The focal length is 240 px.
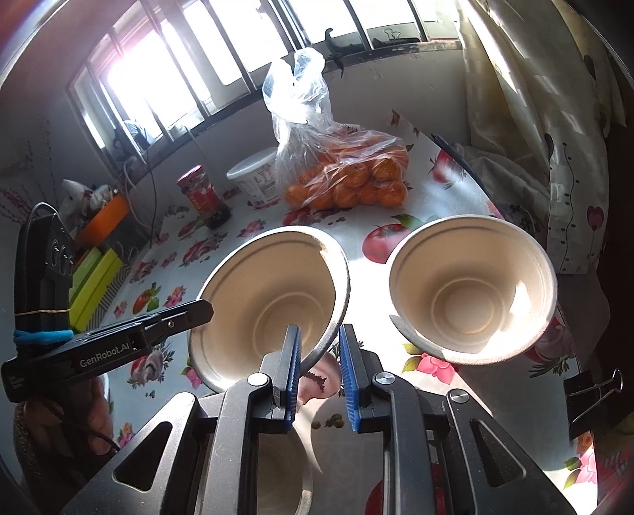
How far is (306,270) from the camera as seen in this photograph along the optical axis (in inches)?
7.61

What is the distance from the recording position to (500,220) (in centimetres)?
15.6

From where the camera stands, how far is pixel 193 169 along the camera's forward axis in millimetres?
437

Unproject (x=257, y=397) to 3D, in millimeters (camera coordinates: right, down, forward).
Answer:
(-20, 43, 72)

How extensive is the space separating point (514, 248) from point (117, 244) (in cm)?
93.5

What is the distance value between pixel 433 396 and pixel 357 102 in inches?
21.94

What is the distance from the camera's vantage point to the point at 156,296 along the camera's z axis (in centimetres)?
40.4

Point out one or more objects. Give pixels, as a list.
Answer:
- black binder clip (591, 400)

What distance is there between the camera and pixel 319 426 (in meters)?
0.159

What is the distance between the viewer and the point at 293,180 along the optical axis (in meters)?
0.361

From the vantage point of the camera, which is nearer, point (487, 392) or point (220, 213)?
point (487, 392)

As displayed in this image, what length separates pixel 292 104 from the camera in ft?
0.726

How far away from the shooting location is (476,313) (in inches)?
6.53

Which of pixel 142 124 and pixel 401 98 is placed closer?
pixel 401 98

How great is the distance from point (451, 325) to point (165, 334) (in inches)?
8.32

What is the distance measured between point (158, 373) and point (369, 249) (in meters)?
0.322

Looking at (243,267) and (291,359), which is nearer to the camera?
(291,359)

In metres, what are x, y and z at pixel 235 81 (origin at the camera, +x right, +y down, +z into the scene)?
(-0.216, -0.498, 0.479)
